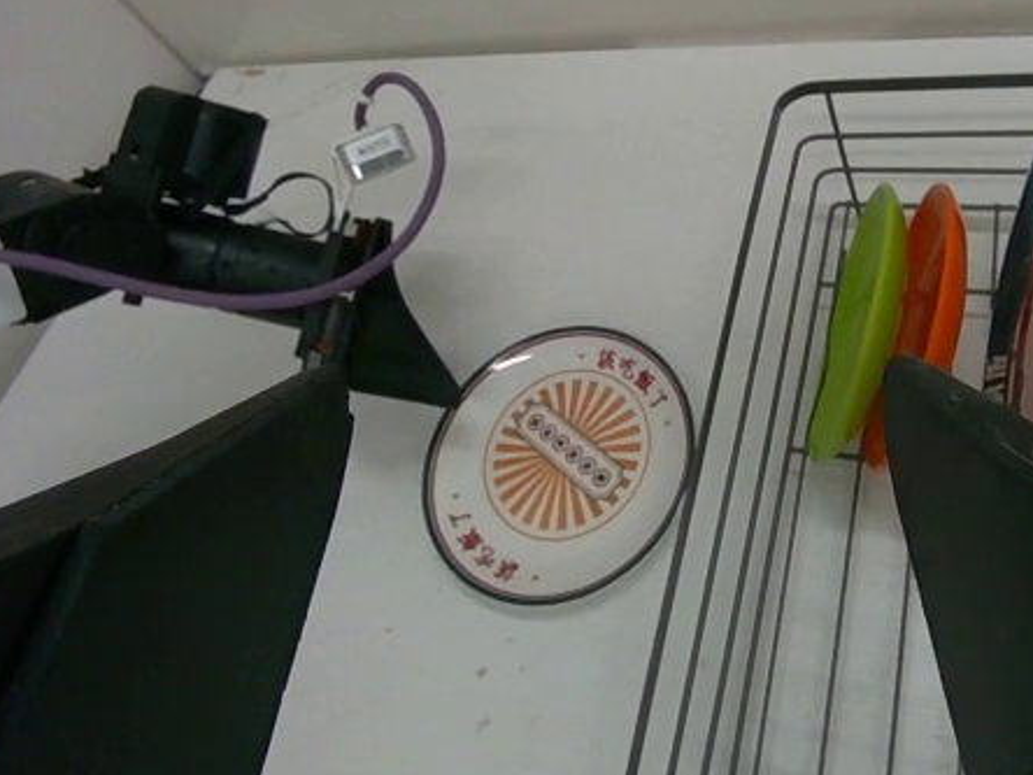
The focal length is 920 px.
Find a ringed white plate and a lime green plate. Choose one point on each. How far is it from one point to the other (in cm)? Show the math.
Ringed white plate: pixel (561, 452), depth ≈ 57.0 cm
Lime green plate: pixel (871, 287), depth ≈ 42.1 cm
Offset in the image plane ≈ 18.8 cm
Depth offset = 57.0 - 42.1 = 14.9 cm
Distance = sqrt(offset in the image plane^2 + depth offset^2) = sqrt(18.8^2 + 14.9^2) = 24.0 cm
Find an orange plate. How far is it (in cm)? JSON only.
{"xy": [934, 306], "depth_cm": 40.0}
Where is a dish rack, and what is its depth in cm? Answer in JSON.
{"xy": [794, 690], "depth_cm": 46.0}
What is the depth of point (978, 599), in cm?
10.5
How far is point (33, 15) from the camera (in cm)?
83.6
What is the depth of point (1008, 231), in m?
0.566
